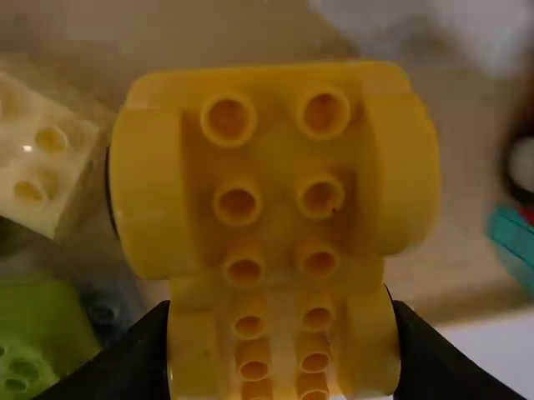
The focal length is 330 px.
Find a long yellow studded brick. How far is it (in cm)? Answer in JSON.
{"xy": [275, 159], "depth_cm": 6.4}
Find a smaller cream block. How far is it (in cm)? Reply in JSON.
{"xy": [70, 175], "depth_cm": 8.7}
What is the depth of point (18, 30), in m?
0.09
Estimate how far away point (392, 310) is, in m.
0.08
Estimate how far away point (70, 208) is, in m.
0.09
